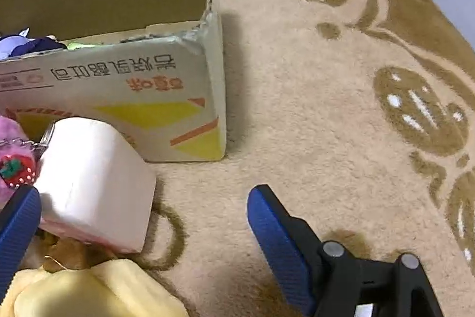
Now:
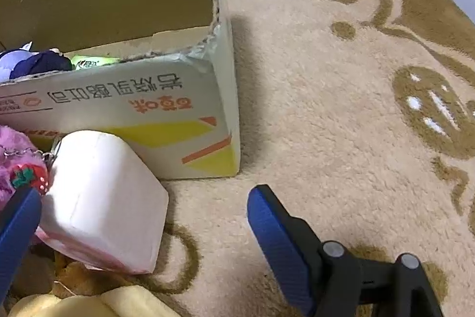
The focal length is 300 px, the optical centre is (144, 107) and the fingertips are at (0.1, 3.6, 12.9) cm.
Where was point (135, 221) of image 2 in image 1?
[125, 205]
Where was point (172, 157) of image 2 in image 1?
[161, 139]
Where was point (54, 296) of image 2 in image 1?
[44, 271]
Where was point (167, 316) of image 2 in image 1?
[155, 291]
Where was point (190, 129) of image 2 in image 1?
[180, 111]
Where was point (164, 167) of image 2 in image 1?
[153, 149]
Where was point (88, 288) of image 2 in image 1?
[78, 262]
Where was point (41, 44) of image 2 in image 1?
[38, 31]
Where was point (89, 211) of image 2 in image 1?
[83, 199]
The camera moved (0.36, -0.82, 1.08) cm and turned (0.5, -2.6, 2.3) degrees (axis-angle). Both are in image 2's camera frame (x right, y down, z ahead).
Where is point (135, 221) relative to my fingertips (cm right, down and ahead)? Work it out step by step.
Same point in image 1: (125, 205)
Lens distortion: too large to triangulate
Estimated depth ≈ 13.9 cm
Right of the camera ≈ -0.4 cm
Down from the camera ≈ 5.6 cm
Offset = (right, down, depth) - fingertips = (-0.4, 5.6, 13.9) - (0.1, 3.6, 12.9) = (-0.5, 2.0, 1.0) cm
If I closed now, would that point be between the fingertips? no
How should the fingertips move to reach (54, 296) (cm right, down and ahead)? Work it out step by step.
Same point in image 1: (44, 271)
Lens distortion: too large to triangulate
Estimated depth ≈ 13.7 cm
Right of the camera ≈ -5.0 cm
Down from the camera ≈ 10.5 cm
Offset = (right, down, depth) - fingertips = (-5.0, 10.5, 13.7) - (0.1, 3.6, 12.9) = (-5.1, 6.9, 0.8) cm
If I closed now, would that point be between the fingertips? no
